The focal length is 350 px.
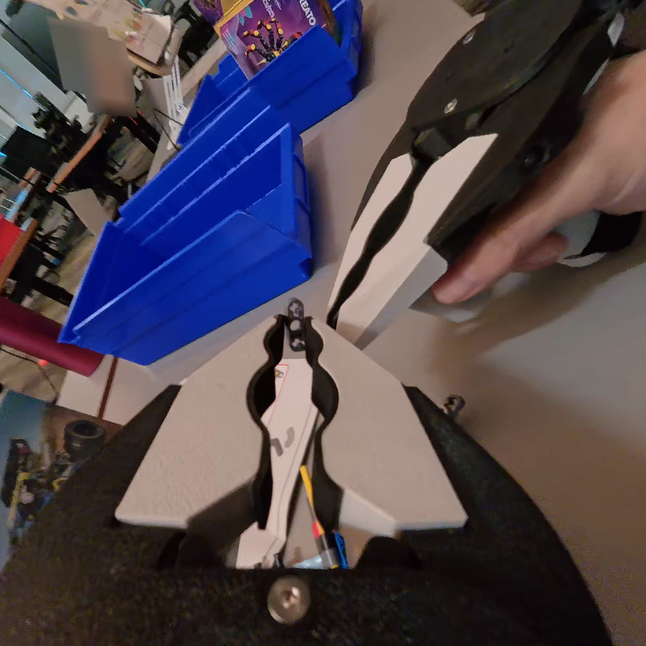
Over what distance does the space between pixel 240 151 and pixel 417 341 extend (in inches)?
13.08

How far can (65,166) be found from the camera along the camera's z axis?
265.2cm

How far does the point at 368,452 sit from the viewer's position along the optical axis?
0.076m

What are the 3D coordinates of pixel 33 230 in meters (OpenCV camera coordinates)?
(-1.488, -0.464, 1.730)

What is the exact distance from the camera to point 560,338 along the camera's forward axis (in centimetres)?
20.4

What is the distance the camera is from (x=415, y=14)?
55.6 centimetres

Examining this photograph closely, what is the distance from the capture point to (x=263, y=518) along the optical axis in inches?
9.23

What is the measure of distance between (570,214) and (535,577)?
12.7 centimetres

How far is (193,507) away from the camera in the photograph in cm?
6.0

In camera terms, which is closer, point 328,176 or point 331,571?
point 331,571

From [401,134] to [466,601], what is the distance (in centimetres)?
19.4

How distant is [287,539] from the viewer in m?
0.221

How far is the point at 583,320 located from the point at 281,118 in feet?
1.189

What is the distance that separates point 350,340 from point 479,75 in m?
0.110

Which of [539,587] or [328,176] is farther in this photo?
[328,176]

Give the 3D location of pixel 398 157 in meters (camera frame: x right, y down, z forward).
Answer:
(0.034, -0.078, 0.182)

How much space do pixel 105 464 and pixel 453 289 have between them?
0.132m

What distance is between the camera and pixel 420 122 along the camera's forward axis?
0.170 metres

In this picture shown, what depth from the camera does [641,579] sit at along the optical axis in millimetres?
140

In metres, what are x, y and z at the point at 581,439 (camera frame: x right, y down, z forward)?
(0.121, 0.057, 0.175)
